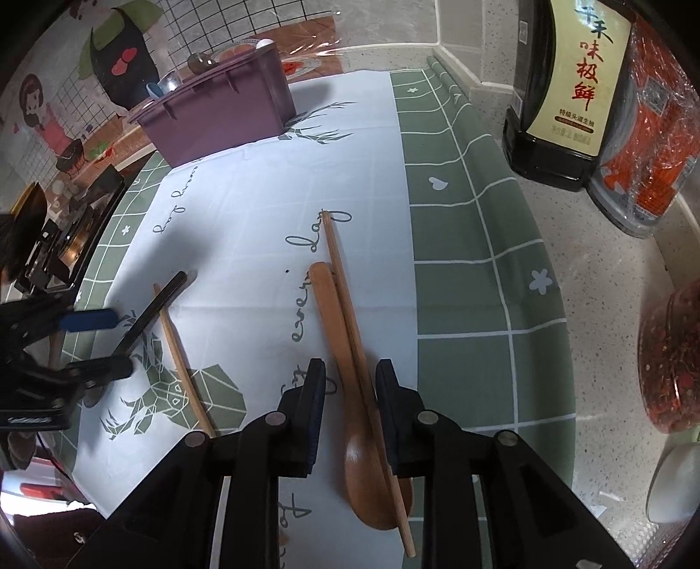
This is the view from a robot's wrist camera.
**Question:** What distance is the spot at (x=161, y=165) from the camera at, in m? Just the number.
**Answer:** 0.295

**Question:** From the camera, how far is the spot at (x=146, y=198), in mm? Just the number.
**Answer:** 263

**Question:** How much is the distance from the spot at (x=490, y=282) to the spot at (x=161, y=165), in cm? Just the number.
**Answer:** 43.8

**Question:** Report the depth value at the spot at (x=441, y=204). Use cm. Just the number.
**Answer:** 17.1

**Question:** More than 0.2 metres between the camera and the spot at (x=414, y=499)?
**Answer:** no

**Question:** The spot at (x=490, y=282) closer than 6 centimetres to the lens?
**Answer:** no

